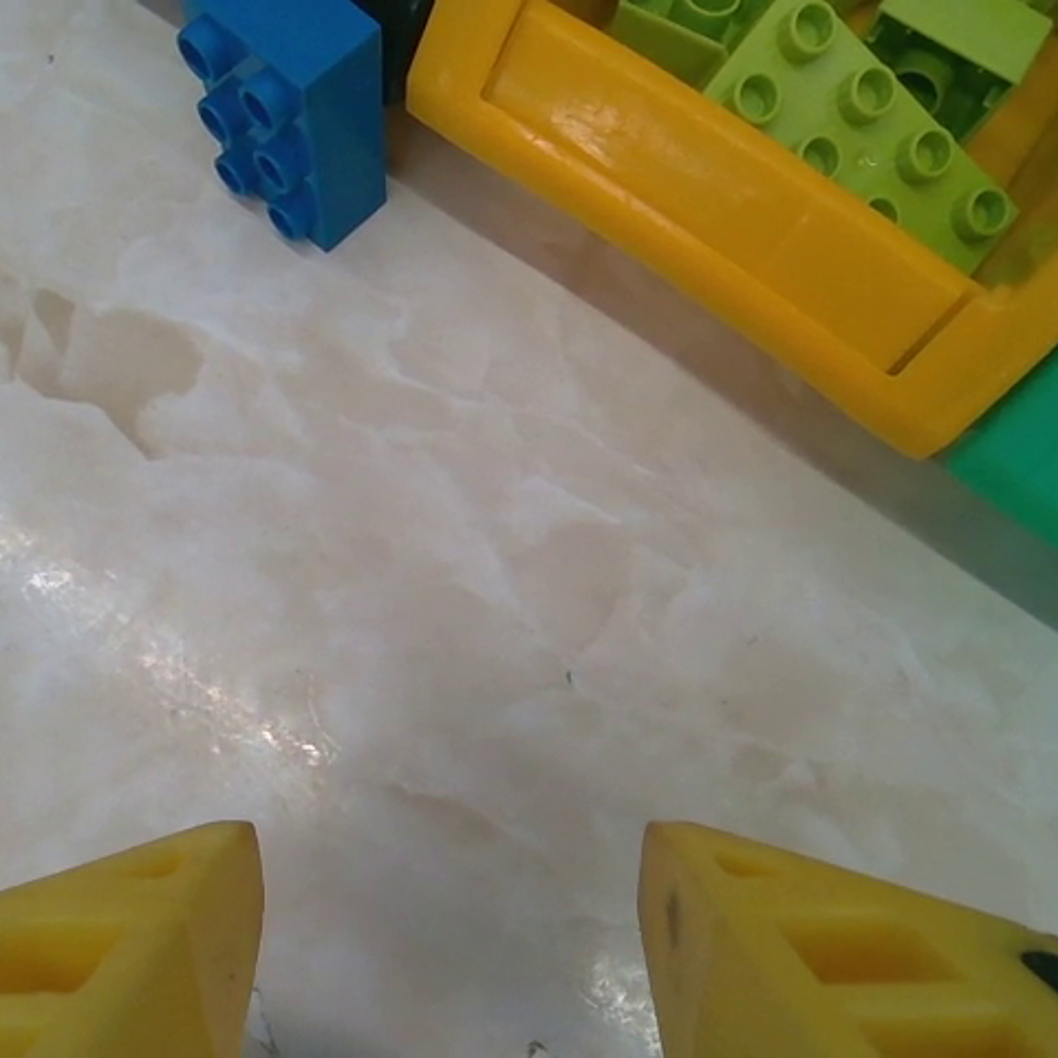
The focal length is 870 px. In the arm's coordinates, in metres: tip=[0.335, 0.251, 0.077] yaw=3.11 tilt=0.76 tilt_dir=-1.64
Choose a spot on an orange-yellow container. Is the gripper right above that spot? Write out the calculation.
Orange-yellow container: at (911, 342)
Spot straight below the gripper: (438, 846)
Error right in the image ≈ 0.080 m
Error up in the image ≈ 0.081 m
Image right, in the arm's axes = (cos(yaw), sin(yaw)) = (cos(3.11), sin(3.11)) = (-1.000, 0.032)
Image up, in the arm's axes = (-sin(yaw), cos(yaw)) = (-0.032, -1.000)
Move = error right · image right + error up · image up = 0.080 · (-1.000, 0.032) + 0.081 · (-0.032, -1.000) = (-0.083, -0.078) m
New position = tip + move = (0.335, 0.251) + (-0.083, -0.078) = (0.252, 0.173) m
Distance to move = √((-0.083)² + (-0.078)²) = 0.114 m
Lined up (within 0.02 m)? 0.114 ≥ 0.02, so no
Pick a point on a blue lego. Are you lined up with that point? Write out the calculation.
Blue lego: at (287, 71)
Spot straight below the gripper: (438, 846)
Error right in the image ≈ -0.026 m
Error up in the image ≈ 0.123 m
Image right, in the arm's axes = (cos(yaw), sin(yaw)) = (cos(3.11), sin(3.11)) = (-1.000, 0.032)
Image up, in the arm's axes = (-sin(yaw), cos(yaw)) = (-0.032, -1.000)
Move = error right · image right + error up · image up = -0.026 · (-1.000, 0.032) + 0.123 · (-0.032, -1.000) = (0.022, -0.124) m
New position = tip + move = (0.335, 0.251) + (0.022, -0.124) = (0.357, 0.127) m
Distance to move = √(0.022² + (-0.124)²) = 0.126 m
Lined up (within 0.02 m)? 0.126 ≥ 0.02, so no
